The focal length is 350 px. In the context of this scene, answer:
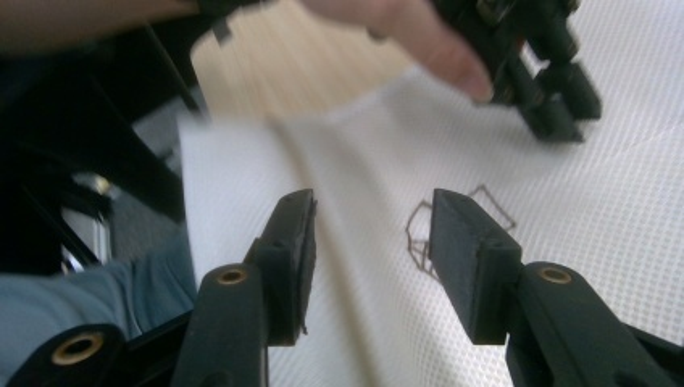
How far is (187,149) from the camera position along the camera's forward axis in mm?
340

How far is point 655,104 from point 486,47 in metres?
0.12

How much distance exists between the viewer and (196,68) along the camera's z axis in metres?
0.41

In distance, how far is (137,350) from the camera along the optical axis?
60 millimetres

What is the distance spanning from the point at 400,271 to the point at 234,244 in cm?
13.3

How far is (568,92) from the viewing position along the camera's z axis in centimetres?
20.7

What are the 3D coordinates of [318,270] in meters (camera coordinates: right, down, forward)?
(-0.016, 0.054, 0.245)

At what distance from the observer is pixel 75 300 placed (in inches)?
14.81

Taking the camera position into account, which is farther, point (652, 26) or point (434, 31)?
point (652, 26)

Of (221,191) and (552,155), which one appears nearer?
(552,155)

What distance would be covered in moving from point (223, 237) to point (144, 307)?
0.573ft

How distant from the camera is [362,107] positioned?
11.57 inches

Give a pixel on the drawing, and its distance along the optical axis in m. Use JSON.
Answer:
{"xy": [420, 234], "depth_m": 0.229}

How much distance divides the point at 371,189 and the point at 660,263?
0.543 ft

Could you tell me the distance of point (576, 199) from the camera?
202mm

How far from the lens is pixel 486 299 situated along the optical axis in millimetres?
73

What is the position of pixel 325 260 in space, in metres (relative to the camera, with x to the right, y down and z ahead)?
(-0.011, 0.047, 0.247)
